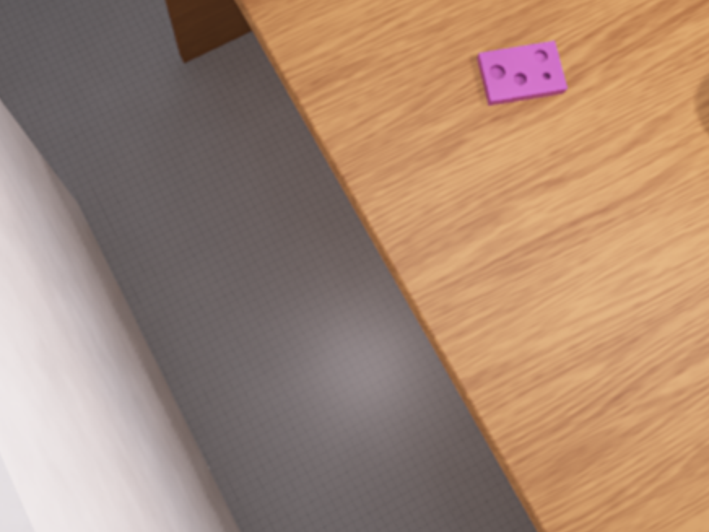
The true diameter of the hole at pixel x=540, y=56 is 0.014 metres.
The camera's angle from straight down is 14 deg.
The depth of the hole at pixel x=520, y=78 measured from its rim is 0.008 metres.
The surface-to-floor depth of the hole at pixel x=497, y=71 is 0.007 metres.
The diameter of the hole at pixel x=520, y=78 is 0.014 metres.
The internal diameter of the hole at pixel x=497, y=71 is 0.017 metres.
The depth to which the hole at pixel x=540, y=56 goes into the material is 0.007 metres.
